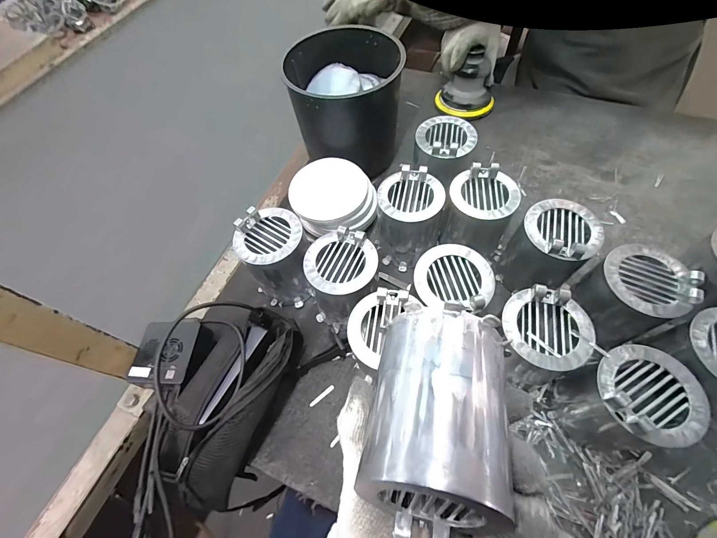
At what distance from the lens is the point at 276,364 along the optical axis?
35.1cm

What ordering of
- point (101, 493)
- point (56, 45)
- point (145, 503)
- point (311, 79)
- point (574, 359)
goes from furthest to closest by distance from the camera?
1. point (56, 45)
2. point (311, 79)
3. point (101, 493)
4. point (145, 503)
5. point (574, 359)

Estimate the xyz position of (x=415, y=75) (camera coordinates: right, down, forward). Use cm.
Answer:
(12.5, -42.7, 73.2)

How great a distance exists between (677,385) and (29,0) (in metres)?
1.926

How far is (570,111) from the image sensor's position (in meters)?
0.654

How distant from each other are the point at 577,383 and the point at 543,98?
57.4 cm

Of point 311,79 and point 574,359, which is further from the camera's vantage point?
point 311,79

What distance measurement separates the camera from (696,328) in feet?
1.075

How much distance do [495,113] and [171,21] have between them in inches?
40.32

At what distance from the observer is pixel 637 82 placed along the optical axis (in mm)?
631

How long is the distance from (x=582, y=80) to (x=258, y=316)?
0.759 metres

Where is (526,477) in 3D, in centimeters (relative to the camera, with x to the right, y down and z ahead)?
(9.2, 11.3, 18.1)

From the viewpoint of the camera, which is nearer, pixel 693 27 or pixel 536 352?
pixel 536 352

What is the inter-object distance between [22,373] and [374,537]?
2.281ft

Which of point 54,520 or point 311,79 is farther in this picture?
point 311,79

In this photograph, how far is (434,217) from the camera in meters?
0.426

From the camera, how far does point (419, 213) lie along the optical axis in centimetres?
42.4

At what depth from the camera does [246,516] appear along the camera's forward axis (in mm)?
1004

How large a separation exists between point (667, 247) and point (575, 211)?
214mm

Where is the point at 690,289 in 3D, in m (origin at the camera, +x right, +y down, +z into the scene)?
(0.336, 0.020, 0.335)

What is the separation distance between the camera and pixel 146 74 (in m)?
0.816

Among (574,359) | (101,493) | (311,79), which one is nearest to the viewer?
(574,359)

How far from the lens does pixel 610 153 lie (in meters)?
0.595
